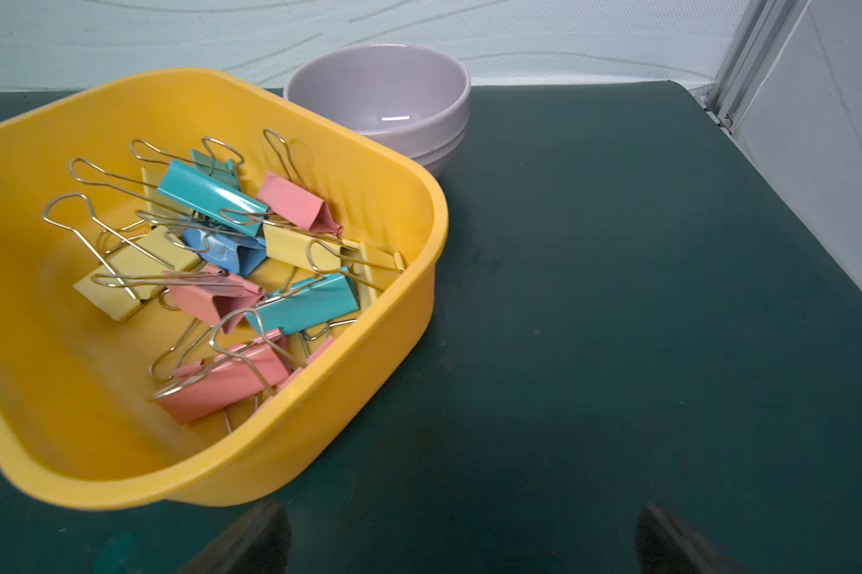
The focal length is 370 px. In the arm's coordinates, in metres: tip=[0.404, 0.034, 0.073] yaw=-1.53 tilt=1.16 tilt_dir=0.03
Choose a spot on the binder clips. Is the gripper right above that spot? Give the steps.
Binder clips: at (219, 258)
Going straight down, the gripper lands at: (451, 568)
Error right in the image ≈ -0.139 m
Error up in the image ≈ 0.141 m
Image right, in the arm's axes = (cos(yaw), sin(yaw)) = (cos(-1.53), sin(-1.53)) = (0.041, -0.999)
Image up, in the arm's axes = (-sin(yaw), cos(yaw)) = (0.999, 0.041)
Move = error right × image right + error up × image up = -0.139 × (0.041, -0.999) + 0.141 × (0.999, 0.041) = (0.135, 0.145) m
New position = tip + move = (0.404, 0.034) + (0.135, 0.145) = (0.539, 0.179) m
Distance to move = √(0.135² + 0.145²) = 0.198 m
Lined up (within 0.02 m)? 0.198 ≥ 0.02, so no
